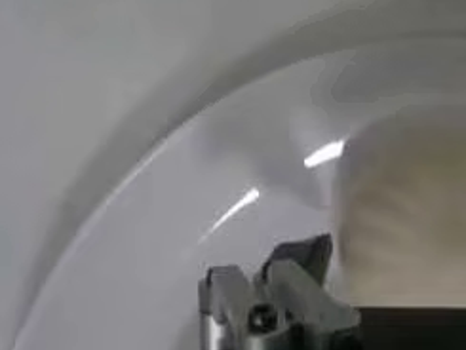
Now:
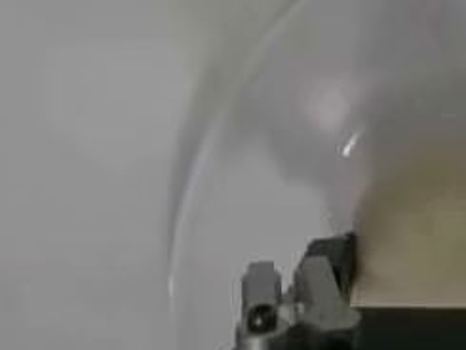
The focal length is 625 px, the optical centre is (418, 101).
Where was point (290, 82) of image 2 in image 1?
[142, 231]
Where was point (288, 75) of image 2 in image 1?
[140, 223]
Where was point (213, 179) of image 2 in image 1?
[52, 333]
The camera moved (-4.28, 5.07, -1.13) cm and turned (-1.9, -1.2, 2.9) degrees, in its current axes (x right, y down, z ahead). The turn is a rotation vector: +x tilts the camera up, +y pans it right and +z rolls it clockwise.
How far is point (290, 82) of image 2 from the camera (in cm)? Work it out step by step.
Match in image 1: (142, 231)
Lens distortion: small
With the camera's turn undone = (142, 231) rotated by (1.9, 1.2, -2.9) degrees = (166, 222)
Shift in y = 222 - 82 = 140 px
Pixels from centre = 222 - 101 = 121 px
Depth = (focal length * move down - pixels from centre * move ahead) / shift = (625 * 5.07 - 121 * (-1.13)) / 140 = (3168.75 - (-136.73)) / 140 = 3305.48 / 140 = 23.6 cm
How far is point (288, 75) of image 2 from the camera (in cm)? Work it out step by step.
Match in image 1: (140, 223)
Lens distortion: small
With the camera's turn undone = (140, 223) rotated by (1.9, 1.2, -2.9) degrees = (163, 214)
Shift in y = 214 - 75 = 139 px
Pixels from centre = 214 - 101 = 113 px
Depth = (focal length * move down - pixels from centre * move ahead) / shift = (625 * 5.07 - 113 * (-1.13)) / 139 = (3168.75 - (-127.69)) / 139 = 3296.44 / 139 = 23.7 cm
